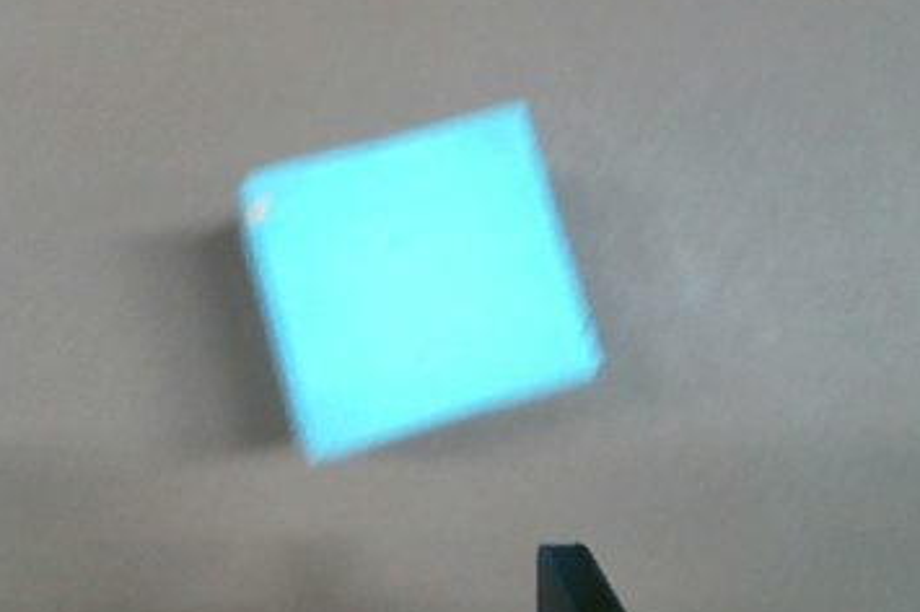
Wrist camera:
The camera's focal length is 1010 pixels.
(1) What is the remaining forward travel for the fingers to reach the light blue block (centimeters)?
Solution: 4.7
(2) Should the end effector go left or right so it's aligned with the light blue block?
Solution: right
